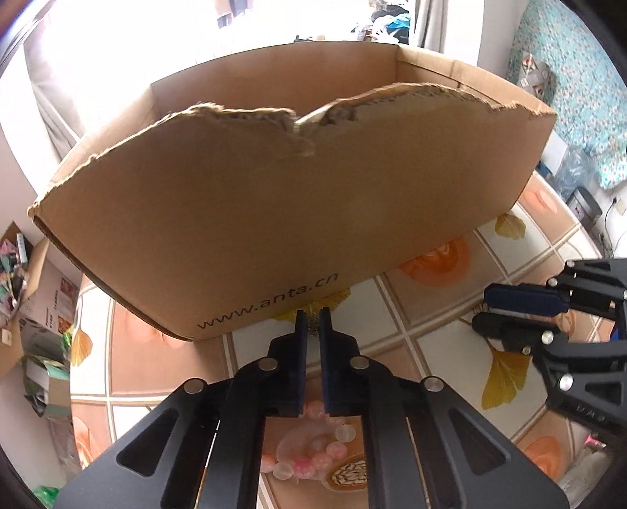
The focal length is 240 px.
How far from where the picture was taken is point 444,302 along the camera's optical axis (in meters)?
0.13

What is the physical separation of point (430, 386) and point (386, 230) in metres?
0.07

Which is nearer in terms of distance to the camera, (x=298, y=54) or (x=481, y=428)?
(x=481, y=428)

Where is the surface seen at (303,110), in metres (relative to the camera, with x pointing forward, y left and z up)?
(0.234, 0.008, 0.167)

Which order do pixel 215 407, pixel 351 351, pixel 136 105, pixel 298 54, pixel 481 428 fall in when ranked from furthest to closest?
pixel 298 54 → pixel 136 105 → pixel 351 351 → pixel 215 407 → pixel 481 428

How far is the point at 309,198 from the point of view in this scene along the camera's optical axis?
68mm

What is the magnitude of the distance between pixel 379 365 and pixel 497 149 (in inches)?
4.48

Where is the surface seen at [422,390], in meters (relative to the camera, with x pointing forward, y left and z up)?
(0.062, -0.035, -0.042)

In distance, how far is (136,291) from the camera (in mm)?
69

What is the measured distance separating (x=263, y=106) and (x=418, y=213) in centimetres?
20.6

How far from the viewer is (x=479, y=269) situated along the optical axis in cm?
13.6

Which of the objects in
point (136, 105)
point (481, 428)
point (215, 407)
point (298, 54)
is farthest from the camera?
point (298, 54)

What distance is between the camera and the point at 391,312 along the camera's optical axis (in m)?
0.12

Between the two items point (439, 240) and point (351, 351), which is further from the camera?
point (439, 240)

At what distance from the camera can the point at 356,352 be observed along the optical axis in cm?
8.7

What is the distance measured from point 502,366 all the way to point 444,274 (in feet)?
0.23

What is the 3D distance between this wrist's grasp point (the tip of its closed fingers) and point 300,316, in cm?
2.0

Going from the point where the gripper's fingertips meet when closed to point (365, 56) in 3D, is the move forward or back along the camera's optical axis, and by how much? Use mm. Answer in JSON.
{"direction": "forward", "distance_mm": 67}

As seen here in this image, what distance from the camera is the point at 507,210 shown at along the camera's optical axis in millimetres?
162

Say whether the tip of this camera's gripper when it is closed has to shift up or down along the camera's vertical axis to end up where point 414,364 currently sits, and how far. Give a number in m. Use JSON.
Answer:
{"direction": "down", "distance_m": 0.020}

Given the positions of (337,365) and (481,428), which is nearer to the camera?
(481,428)

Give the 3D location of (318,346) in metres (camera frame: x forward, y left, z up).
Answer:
(0.119, -0.004, -0.045)

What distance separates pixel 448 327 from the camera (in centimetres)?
11.7

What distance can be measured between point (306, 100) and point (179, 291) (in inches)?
9.52

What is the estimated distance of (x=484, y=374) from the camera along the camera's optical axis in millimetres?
97

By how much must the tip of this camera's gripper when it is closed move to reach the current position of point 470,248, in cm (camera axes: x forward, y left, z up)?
(1.6, -11.5, 4.2)

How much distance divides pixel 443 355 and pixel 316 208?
10.3 cm
